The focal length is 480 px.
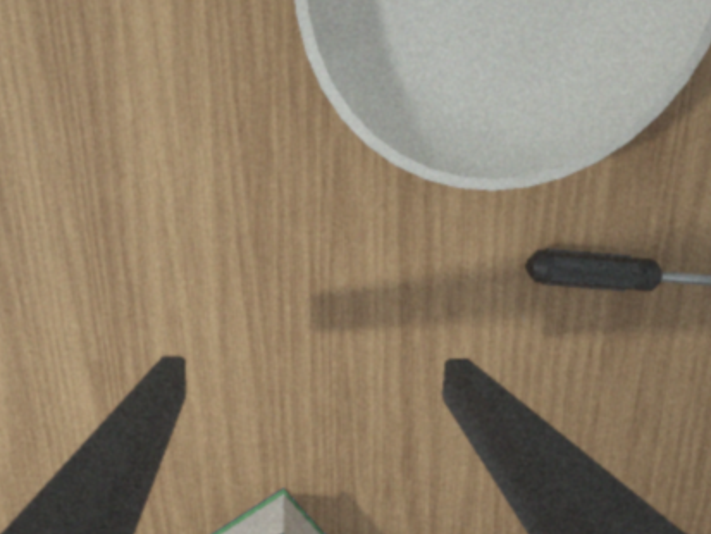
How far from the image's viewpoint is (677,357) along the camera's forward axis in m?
0.190

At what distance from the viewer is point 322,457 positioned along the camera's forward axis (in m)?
0.184

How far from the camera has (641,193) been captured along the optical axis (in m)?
0.171

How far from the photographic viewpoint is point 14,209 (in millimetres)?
143

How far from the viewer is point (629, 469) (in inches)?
7.93

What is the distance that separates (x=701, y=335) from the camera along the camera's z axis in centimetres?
18.9

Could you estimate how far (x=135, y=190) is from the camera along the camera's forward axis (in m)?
0.147

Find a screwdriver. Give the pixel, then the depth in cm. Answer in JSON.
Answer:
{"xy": [641, 274], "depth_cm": 16.7}
